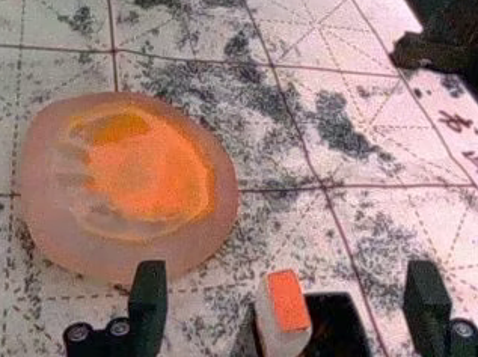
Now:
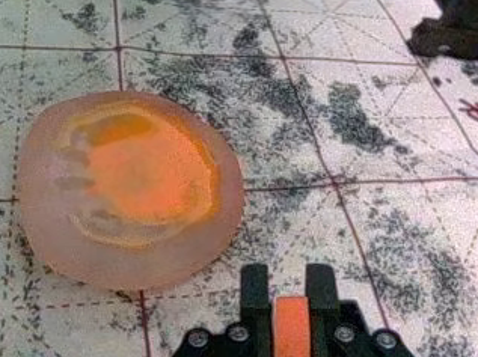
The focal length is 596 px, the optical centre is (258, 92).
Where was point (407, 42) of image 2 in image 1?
[390, 55]
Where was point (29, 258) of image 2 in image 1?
[29, 251]
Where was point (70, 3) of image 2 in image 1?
[65, 6]
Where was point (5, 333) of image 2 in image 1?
[7, 323]
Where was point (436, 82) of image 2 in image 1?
[417, 93]
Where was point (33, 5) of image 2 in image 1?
[29, 6]
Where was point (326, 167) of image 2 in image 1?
[314, 171]
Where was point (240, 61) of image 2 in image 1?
[231, 67]
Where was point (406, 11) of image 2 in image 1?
[388, 25]
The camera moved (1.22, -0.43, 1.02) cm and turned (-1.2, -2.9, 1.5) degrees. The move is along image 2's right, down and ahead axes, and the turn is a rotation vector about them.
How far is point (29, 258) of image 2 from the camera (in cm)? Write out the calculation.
Same point in image 1: (29, 251)
Lens distortion: small
Without the rotation = (29, 251) rotated by (1.2, 2.9, -1.5) degrees = (68, 240)
Shift in x = 68 - 29 = 39 px
Pixels from centre = 68 - 258 = -190 px
Depth = (focal length * move right - pixels from centre * move ahead) / shift = (596 * 1.22 - (-190) * 1.02) / 39 = (727.12 - (-193.8)) / 39 = 920.92 / 39 = 23.6 cm
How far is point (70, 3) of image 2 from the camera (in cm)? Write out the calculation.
Same point in image 1: (65, 6)
Lens distortion: small
Without the rotation = (65, 6) rotated by (1.2, 2.9, -1.5) degrees = (95, -1)
Shift in x = 95 - 70 = 25 px
Pixels from centre = 95 - 258 = -163 px
Depth = (focal length * move right - pixels from centre * move ahead) / shift = (596 * 1.22 - (-163) * 1.02) / 25 = (727.12 - (-166.26)) / 25 = 893.38 / 25 = 35.7 cm
